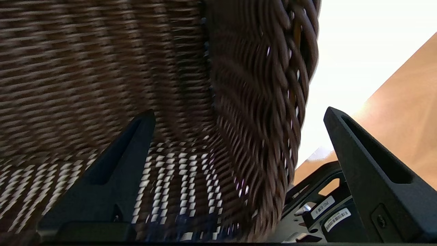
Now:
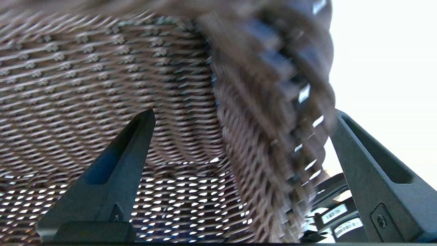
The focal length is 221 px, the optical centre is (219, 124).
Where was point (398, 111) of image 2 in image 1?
[372, 101]
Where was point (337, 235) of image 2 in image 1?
[327, 229]
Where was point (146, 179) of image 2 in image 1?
hidden
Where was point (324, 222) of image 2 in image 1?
[313, 217]
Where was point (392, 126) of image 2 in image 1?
[368, 117]
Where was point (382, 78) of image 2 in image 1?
[355, 66]
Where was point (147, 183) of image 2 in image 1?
hidden
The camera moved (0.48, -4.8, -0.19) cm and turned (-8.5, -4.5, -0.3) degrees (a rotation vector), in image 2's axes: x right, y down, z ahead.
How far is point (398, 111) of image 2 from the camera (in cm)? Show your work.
Match in image 1: (372, 101)
Lens distortion: small
With the camera's turn undone = (372, 101) rotated by (8.5, 4.5, 0.3) degrees = (404, 65)
Shift in y = 65 − 111 = -46 px
Pixels from centre = 65 − 124 = -59 px
Depth = (focal length × move down − pixels from centre × move ahead) ÷ shift = (221 × (-4.8) − (-59) × (-0.19)) ÷ (-46) = (-1060.8 − 11.21) ÷ (-46) = -1072.01 ÷ (-46) = 23.3 cm
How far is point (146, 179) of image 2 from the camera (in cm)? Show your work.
Match in image 1: hidden, so can't triangulate
Depth by eye ≈ 19.8 cm
